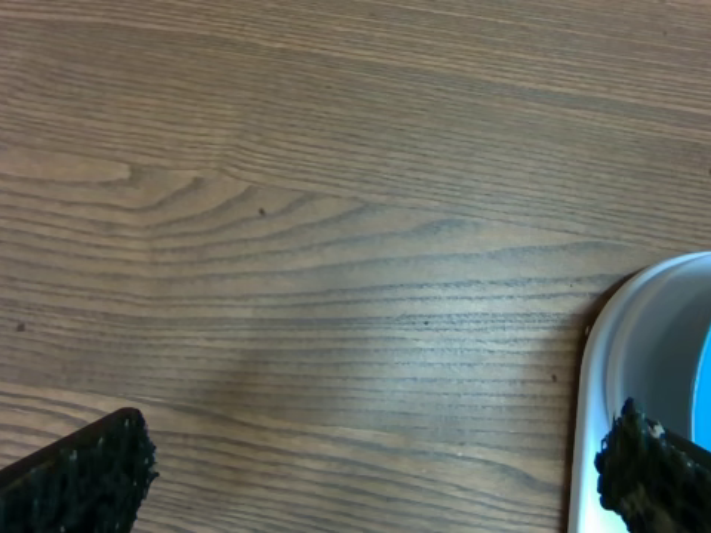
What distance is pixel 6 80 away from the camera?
288mm

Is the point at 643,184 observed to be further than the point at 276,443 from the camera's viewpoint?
Yes

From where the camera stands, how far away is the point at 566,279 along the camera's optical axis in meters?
0.255

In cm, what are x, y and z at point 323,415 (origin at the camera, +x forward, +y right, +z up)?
(24.1, -1.5, -7.4)

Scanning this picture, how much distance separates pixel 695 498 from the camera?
2.72 inches

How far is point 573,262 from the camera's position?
25.8cm

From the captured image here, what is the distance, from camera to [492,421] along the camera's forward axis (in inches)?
9.39

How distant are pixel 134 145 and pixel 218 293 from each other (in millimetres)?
99

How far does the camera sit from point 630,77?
0.286 meters

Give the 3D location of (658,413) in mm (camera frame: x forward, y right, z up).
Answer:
(164, 109, -53)

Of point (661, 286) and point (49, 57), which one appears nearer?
point (661, 286)

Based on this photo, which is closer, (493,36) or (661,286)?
(661,286)

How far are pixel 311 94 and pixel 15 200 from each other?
171 mm

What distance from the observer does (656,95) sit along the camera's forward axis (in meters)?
0.283

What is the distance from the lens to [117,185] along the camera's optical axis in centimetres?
27.1

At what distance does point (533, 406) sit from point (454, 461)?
5.0cm

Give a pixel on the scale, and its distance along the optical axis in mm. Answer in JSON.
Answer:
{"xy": [640, 369], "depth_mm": 188}

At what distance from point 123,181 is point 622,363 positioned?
0.269 meters
